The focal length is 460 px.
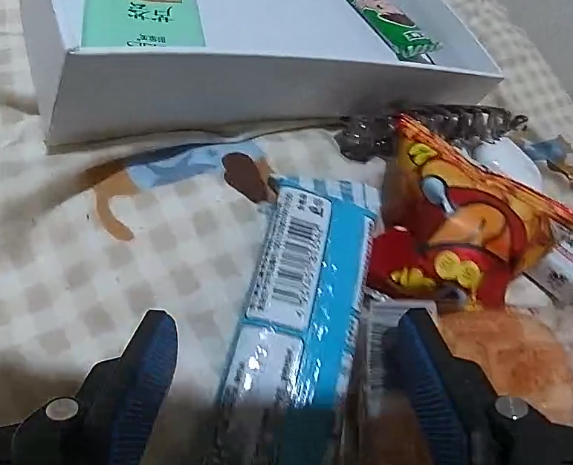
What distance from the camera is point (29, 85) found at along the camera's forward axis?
12.7 cm

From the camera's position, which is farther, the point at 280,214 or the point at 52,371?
the point at 280,214

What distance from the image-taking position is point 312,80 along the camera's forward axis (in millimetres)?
159

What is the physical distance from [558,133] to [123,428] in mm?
348

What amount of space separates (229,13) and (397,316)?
155mm

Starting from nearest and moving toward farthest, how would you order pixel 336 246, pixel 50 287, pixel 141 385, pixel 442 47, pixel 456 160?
pixel 141 385 → pixel 50 287 → pixel 336 246 → pixel 456 160 → pixel 442 47

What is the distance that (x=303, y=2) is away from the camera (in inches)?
9.41

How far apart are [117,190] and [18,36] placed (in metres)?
0.073

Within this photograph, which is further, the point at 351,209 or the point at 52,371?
the point at 351,209

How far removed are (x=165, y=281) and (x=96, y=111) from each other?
5.2 centimetres

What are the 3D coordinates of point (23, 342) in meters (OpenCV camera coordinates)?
(-0.071, 0.031, 0.108)

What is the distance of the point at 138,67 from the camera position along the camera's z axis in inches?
4.40

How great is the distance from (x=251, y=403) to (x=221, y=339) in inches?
0.83

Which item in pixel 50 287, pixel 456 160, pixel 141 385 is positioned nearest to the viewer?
pixel 141 385

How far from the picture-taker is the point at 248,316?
0.126m

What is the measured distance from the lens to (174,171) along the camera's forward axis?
0.144 m

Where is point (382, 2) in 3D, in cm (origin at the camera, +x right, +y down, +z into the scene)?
(6.4, -15.1, 27.0)

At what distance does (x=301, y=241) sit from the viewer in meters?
0.139

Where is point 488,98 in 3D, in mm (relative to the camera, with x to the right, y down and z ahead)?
(157, -102, 318)

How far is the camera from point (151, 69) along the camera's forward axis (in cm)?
11.5

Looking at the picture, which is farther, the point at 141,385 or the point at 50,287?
the point at 50,287

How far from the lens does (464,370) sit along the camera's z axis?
0.086 meters
